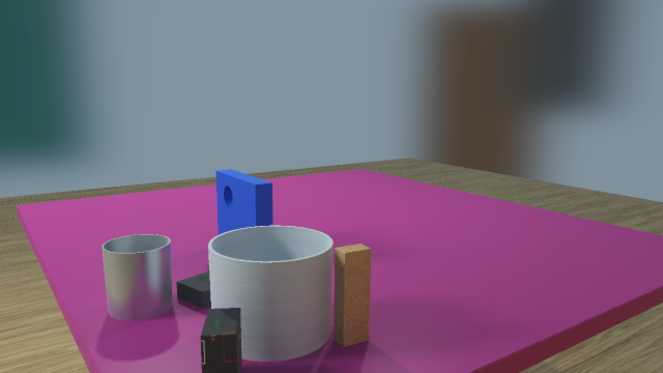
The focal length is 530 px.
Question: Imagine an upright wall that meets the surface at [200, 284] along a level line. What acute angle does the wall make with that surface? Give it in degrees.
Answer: 89

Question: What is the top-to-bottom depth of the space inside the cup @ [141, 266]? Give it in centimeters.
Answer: 9

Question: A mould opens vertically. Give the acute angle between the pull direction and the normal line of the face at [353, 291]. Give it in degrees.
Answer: 90

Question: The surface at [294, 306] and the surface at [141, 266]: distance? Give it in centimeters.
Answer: 22

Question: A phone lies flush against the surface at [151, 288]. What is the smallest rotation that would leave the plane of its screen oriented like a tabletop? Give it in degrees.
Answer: 89

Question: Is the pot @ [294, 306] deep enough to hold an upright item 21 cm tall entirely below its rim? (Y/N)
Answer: N

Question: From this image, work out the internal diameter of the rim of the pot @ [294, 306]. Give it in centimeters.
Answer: 14

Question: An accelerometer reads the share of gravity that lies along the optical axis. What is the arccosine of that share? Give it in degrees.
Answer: 79

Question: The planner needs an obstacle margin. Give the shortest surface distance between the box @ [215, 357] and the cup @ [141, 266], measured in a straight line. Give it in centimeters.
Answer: 16

